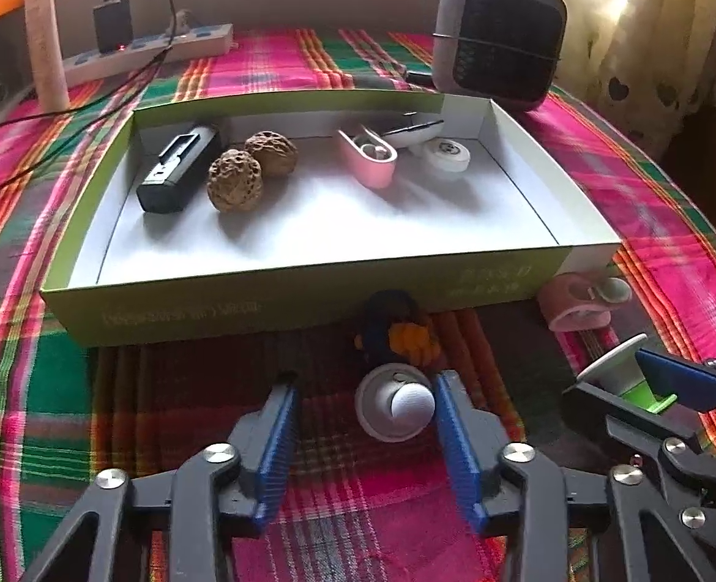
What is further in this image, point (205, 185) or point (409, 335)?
point (205, 185)

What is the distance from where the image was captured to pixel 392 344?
0.410ft

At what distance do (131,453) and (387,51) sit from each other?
0.470 metres

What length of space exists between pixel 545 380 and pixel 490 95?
26.4 cm

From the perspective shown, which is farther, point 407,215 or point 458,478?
point 407,215

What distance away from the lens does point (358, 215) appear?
187 mm

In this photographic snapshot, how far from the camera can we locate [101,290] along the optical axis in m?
0.103

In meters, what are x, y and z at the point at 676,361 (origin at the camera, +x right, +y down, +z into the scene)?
(0.127, 0.029, 0.109)

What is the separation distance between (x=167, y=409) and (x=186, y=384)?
0.012 meters

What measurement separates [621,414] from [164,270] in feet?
0.611

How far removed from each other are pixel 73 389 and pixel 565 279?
0.210 meters

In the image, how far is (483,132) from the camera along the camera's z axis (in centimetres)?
24.4

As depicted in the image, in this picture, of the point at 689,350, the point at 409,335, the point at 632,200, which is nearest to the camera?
the point at 409,335

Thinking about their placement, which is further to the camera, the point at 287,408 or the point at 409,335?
the point at 409,335

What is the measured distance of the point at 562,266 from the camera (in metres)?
0.144

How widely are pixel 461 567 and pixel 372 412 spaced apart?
2.39 inches

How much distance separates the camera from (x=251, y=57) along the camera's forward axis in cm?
34.5

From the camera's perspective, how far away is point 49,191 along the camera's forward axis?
18.5 cm

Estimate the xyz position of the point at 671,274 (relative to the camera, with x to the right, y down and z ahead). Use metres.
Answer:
(0.214, -0.010, 0.193)

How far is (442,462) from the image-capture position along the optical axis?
4.56 inches

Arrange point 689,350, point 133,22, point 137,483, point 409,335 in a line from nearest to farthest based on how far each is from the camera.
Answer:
point 137,483, point 409,335, point 689,350, point 133,22

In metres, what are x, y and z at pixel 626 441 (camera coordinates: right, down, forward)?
(0.082, 0.047, 0.087)

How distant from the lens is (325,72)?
32.0cm
